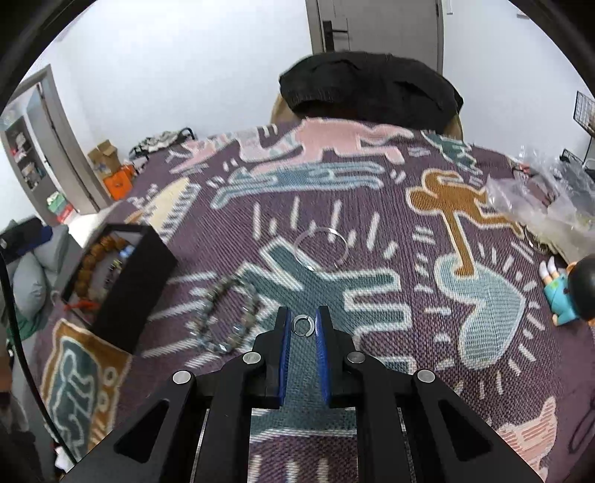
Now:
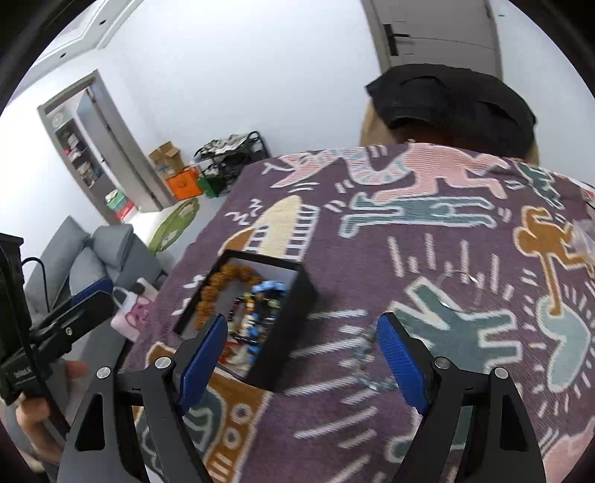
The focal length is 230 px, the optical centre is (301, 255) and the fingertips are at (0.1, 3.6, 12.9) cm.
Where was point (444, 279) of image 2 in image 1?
[305, 239]
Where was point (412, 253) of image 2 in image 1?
[275, 216]
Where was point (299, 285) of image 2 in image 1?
[148, 248]
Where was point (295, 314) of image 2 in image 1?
[146, 277]
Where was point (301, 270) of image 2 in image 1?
[149, 233]
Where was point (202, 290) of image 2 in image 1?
[84, 259]
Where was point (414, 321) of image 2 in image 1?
[262, 280]
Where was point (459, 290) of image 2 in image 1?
[322, 249]
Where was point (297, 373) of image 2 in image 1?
[152, 336]
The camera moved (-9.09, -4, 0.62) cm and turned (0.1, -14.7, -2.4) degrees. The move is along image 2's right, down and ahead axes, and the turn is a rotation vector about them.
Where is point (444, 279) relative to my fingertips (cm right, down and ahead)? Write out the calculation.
In image 1: (305, 239)
Lens distortion: too large to triangulate
Depth ≈ 20.9 cm
Right of the camera ≈ 15.3 cm
Down from the camera ≈ 2.6 cm
From the fingertips = (right, down, depth) − fingertips = (15.3, 2.6, 20.9) − (0.1, 3.6, 12.9) = (15.2, -1.0, 8.0) cm
If I closed now, would that point be between the fingertips? no
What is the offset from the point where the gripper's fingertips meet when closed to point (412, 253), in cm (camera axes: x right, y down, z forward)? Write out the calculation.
In image 1: (275, 216)
Lens distortion: too large to triangulate
Depth ≈ 24.2 cm
Right of the camera ≈ 12.8 cm
Down from the camera ≈ -0.2 cm
From the fingertips = (right, down, depth) − fingertips = (12.8, -0.2, 24.2) − (0.1, 3.6, 12.9) = (12.7, -3.8, 11.3) cm
If I closed now, would that point be between the fingertips? no
